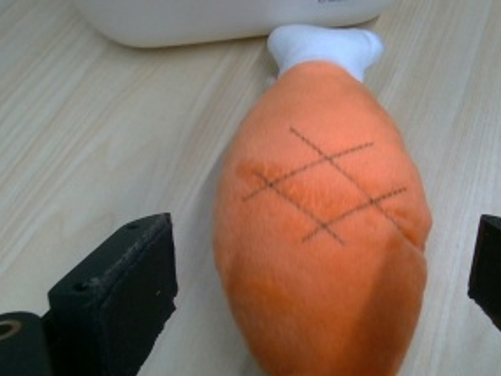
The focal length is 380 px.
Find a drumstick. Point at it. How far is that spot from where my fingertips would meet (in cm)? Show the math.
Where the fingertips would meet: at (324, 232), depth ~ 11.2 cm
Drumstick: at (322, 229), depth ~ 12.2 cm
Forward = object depth - fingertip depth = 12.2 - 11.2 = 1.0 cm
Right of the fingertips ~ 0.0 cm
Down from the fingertips ~ -0.1 cm
Total distance = sqrt(forward**2 + right**2 + down**2) = sqrt(1.0**2 + 0.0**2 + (-0.1)**2) = 1.0 cm
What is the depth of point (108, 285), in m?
0.067
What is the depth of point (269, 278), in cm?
12.0
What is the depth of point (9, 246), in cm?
16.6
